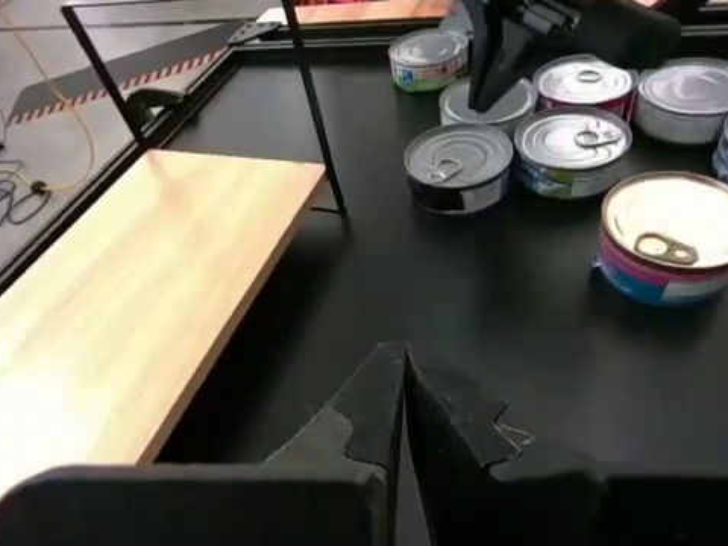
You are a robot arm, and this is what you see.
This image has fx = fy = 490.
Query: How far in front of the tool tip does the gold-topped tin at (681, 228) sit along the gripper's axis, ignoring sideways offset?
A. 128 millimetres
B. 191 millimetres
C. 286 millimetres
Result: B
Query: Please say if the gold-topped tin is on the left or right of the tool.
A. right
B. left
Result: A
